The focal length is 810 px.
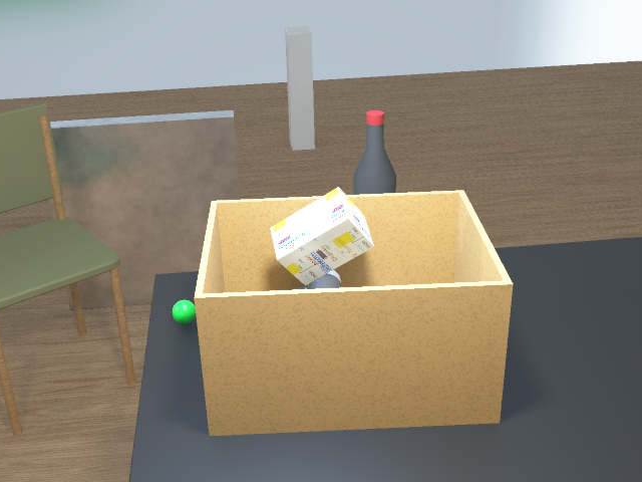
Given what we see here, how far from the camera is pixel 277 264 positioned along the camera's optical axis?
132.1 cm

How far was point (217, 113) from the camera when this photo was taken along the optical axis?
2793 mm

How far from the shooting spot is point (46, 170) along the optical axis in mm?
2588

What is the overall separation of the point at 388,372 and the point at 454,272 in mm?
321

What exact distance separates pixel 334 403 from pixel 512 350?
0.338 meters

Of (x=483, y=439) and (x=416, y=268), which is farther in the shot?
(x=416, y=268)

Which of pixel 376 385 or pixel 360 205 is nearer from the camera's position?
pixel 376 385

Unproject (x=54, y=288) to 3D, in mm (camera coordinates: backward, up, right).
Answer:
(-2303, -137, -765)

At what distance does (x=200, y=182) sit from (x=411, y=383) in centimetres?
190.9

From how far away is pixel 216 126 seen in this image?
9.123ft

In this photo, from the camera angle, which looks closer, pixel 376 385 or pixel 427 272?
pixel 376 385

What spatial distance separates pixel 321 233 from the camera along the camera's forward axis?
1.162 meters

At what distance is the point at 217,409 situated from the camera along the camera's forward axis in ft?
3.563

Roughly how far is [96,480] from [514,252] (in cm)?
135.4

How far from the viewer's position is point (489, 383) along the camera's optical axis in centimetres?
108.8

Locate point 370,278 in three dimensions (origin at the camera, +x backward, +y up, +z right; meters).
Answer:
(-1.341, -0.062, 0.082)

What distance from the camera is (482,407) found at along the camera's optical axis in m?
1.105

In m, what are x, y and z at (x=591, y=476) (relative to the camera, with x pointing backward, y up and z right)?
(-1.024, -0.296, 0.340)

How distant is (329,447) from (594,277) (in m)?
0.655

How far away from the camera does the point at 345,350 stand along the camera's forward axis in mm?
1053

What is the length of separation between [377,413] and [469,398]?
0.126m
